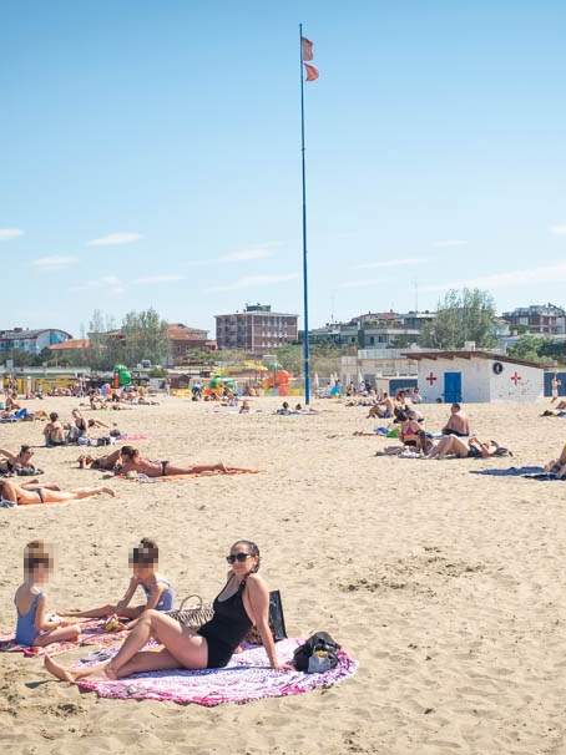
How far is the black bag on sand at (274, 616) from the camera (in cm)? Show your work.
Edge pixels: (277, 589), (277, 642)
Physical size ≈ 38.3 cm
Size in the image = 642 − 589 = 53 px
Focal length ≈ 840 px
Distance from the camera = focal length × physical size / size in the image = 840 × 38.3 / 53 = 607.0 cm
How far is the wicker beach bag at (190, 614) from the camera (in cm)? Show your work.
Edge pixels: (203, 598), (180, 623)
Physical size ≈ 24.1 cm
Size in the image = √((203 − 180)² + (623 − 598)²) = 34 px
Distance from the camera = focal length × physical size / size in the image = 840 × 24.1 / 34 = 595.4 cm
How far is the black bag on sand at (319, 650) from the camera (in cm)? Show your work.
Edge pixels: (294, 652), (339, 652)
Physical size ≈ 30.2 cm
Size in the image = 339 − 294 = 45 px
Distance from the camera = focal length × physical size / size in the image = 840 × 30.2 / 45 = 563.7 cm
